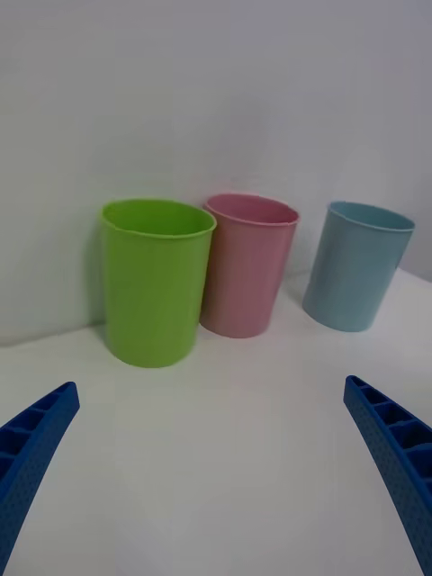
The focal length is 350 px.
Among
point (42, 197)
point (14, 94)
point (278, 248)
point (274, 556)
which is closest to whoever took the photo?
point (274, 556)

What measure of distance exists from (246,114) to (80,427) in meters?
0.547

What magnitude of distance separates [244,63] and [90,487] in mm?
628

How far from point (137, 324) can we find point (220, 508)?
0.845 feet

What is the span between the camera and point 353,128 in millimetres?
757

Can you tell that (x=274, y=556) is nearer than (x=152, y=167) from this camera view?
Yes

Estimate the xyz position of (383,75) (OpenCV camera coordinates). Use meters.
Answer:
(0.352, -0.448, 0.730)

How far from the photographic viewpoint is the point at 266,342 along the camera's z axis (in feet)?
2.119

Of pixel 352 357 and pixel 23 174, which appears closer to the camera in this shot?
pixel 23 174

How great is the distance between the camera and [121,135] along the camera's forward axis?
509mm

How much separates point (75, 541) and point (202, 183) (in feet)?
1.727

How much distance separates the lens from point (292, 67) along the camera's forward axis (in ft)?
1.993

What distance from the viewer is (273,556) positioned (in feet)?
1.108

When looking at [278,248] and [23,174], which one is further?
[278,248]

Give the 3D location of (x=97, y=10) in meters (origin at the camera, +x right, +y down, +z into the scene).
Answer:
(-0.143, -0.342, 0.429)

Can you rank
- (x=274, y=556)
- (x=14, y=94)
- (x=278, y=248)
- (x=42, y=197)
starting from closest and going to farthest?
(x=274, y=556) < (x=14, y=94) < (x=42, y=197) < (x=278, y=248)

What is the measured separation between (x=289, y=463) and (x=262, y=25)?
0.636 meters

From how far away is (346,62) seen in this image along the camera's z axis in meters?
0.663

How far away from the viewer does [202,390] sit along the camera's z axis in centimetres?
52.3

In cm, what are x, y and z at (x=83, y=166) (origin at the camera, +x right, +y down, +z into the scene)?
(-18.7, -17.6, 49.9)

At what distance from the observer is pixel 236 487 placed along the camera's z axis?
1.300ft

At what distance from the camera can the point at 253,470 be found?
0.418 metres

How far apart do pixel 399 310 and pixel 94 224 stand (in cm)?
68.7
